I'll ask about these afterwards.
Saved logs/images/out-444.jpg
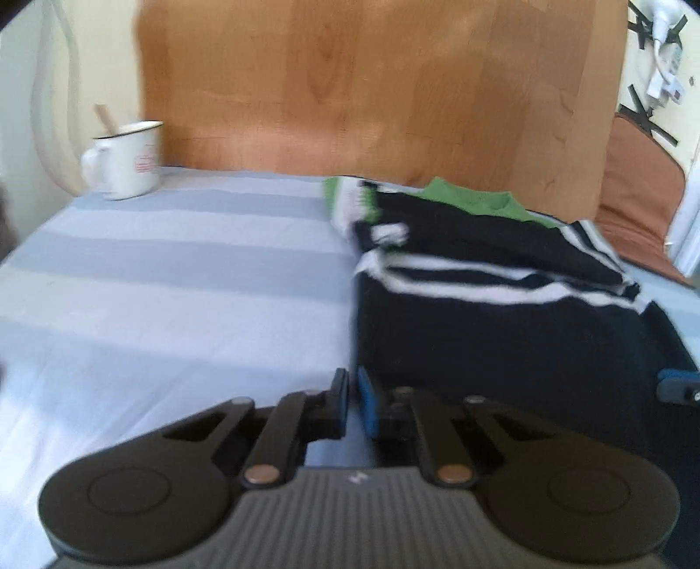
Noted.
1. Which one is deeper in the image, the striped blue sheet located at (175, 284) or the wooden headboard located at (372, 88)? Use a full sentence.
Comparing the striped blue sheet located at (175, 284) and the wooden headboard located at (372, 88), the more distant object is the wooden headboard.
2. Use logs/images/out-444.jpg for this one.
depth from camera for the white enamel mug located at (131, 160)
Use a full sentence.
The camera is separated from the white enamel mug located at (131, 160) by 28.0 centimeters.
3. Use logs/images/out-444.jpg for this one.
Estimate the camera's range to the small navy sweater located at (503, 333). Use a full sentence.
By my estimate, the small navy sweater located at (503, 333) is 18.0 centimeters from the camera.
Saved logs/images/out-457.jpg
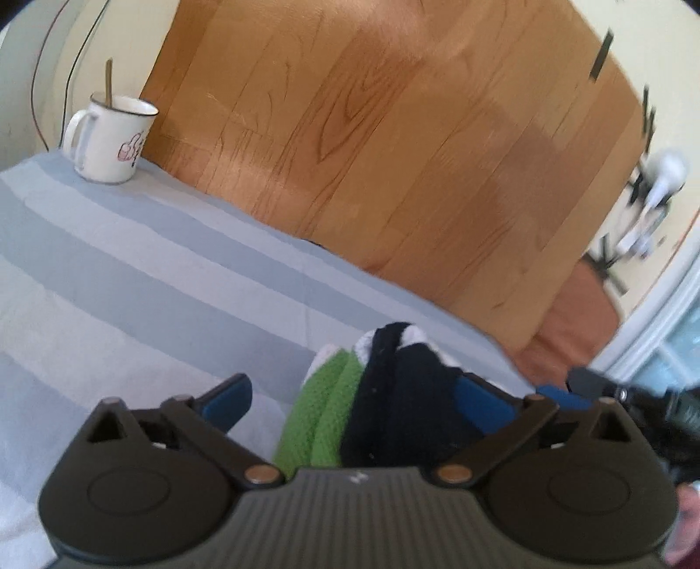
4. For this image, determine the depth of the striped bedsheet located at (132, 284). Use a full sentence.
Along the camera's viewing axis, the striped bedsheet located at (132, 284) is 18.5 centimeters out.
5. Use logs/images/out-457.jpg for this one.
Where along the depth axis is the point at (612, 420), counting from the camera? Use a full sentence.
Seen from the camera, the point at (612, 420) lies at a depth of 7.1 centimeters.
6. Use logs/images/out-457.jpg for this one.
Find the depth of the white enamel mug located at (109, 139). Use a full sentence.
From where the picture was taken, the white enamel mug located at (109, 139) is about 21.6 centimeters away.
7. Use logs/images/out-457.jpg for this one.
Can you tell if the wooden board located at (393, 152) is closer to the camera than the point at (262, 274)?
No.
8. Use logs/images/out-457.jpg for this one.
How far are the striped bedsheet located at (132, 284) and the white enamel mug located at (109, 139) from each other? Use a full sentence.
The distance from the striped bedsheet located at (132, 284) to the white enamel mug located at (109, 139) is 16.8 centimeters.
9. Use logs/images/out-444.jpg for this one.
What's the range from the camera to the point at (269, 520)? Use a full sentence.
The depth at the point at (269, 520) is 4.4 centimeters.
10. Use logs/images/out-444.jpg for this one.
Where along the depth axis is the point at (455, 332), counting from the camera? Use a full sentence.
In camera coordinates, the point at (455, 332) has a depth of 17.4 centimeters.
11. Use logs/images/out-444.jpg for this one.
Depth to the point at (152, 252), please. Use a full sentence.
The distance from the camera to the point at (152, 252) is 21.6 centimeters.
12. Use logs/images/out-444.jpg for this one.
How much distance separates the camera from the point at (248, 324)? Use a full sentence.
The camera is separated from the point at (248, 324) by 18.0 centimeters.
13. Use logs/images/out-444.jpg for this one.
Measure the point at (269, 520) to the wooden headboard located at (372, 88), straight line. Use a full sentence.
Measured in 3D, the distance from the point at (269, 520) to the wooden headboard located at (372, 88) is 45.0 centimeters.
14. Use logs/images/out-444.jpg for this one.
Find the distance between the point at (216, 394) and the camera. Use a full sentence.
The z-distance from the camera to the point at (216, 394) is 14.2 centimeters.
